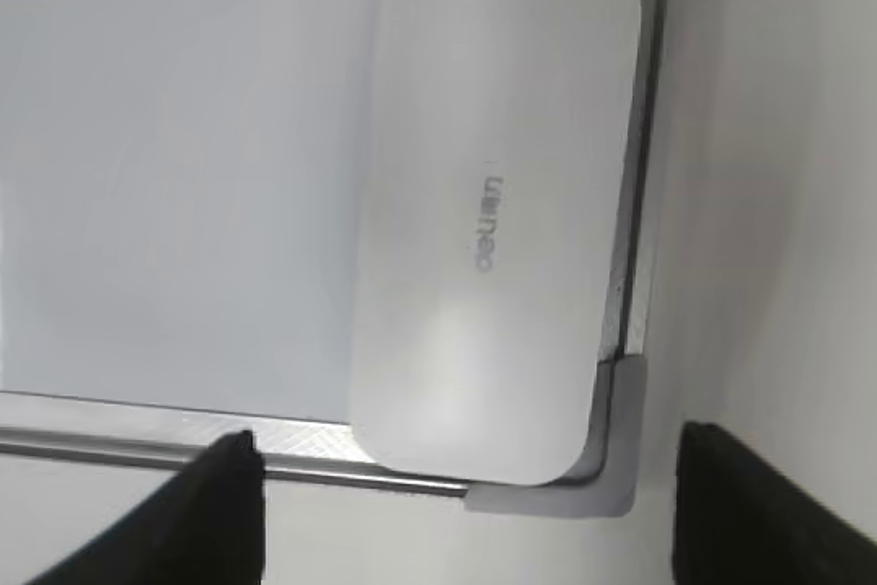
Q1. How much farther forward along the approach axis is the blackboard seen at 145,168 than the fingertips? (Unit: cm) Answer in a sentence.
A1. Projected onto the approach axis, the distance from the fingertips to the blackboard seen at 145,168 comes to 12.9 cm.

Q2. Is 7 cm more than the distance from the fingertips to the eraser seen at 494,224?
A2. nope

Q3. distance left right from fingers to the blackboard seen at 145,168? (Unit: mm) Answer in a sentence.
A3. Centering the tool tip on the blackboard seen at 145,168 calls for a sideways translation of 89 mm left.

